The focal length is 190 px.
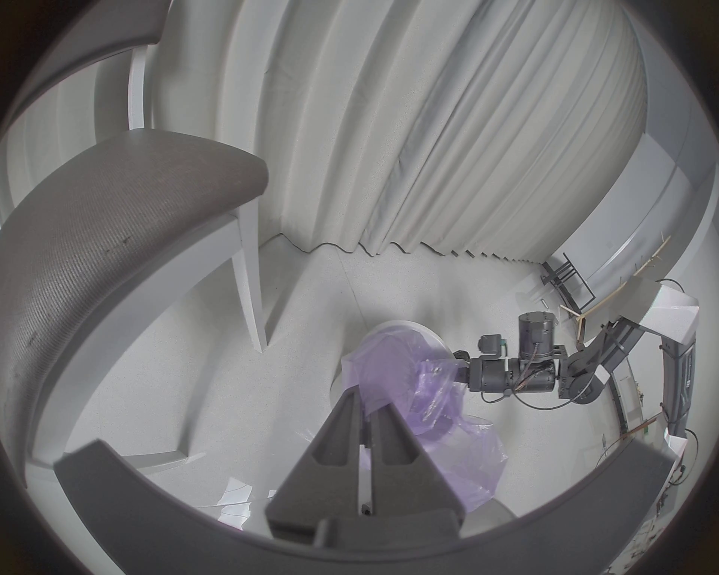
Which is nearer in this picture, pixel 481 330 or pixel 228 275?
pixel 228 275

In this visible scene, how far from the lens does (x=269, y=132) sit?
0.365m

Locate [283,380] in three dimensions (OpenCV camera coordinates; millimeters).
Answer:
(-187, 226, 436)

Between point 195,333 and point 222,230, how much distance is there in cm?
43.4

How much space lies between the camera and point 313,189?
52.7 cm

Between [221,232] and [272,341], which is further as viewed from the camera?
[272,341]

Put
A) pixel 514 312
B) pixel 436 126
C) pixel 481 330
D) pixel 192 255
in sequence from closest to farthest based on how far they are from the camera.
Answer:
pixel 192 255, pixel 436 126, pixel 481 330, pixel 514 312

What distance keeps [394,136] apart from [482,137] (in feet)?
1.189

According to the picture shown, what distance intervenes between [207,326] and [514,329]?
1.410 metres

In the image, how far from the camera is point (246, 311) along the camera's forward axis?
30.9 centimetres

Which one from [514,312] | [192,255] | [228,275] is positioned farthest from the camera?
[514,312]

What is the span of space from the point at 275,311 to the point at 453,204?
0.873 m

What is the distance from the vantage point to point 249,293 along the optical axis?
0.861 feet

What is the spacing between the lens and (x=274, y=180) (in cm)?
50.3

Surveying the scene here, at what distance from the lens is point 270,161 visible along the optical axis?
43.6cm

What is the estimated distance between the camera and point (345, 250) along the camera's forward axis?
0.766m

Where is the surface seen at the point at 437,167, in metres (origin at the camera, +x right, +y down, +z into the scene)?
(0.293, -0.453, 0.625)

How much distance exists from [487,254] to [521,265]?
2.837 feet

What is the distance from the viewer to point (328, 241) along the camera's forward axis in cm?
75.5

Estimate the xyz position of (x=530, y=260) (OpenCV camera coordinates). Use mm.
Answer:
(2085, -342, 1865)

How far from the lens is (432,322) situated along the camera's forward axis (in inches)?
28.79

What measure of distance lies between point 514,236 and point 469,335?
1.061 m

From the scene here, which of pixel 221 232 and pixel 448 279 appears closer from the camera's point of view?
pixel 221 232
